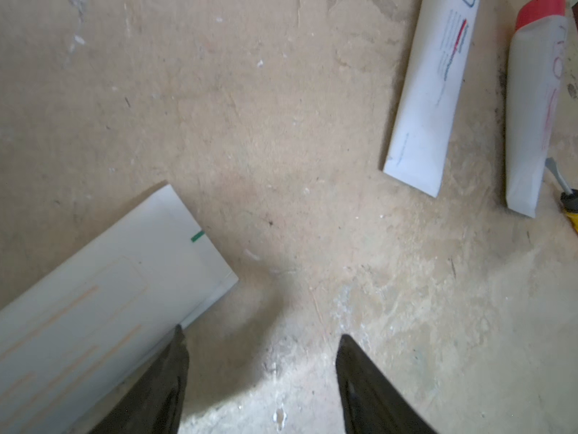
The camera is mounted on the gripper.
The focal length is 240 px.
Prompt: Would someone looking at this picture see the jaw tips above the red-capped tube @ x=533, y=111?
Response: No.

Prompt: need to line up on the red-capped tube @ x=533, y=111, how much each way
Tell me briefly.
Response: 20.6cm right and 6.9cm up.

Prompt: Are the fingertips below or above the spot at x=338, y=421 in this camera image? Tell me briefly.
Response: In the camera image, the fingertips are above the spot at x=338, y=421.

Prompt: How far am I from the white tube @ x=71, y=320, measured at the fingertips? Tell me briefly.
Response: 7.3cm in a straight line.

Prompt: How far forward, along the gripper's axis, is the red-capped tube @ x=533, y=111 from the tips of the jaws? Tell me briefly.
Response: 13.7cm forward.

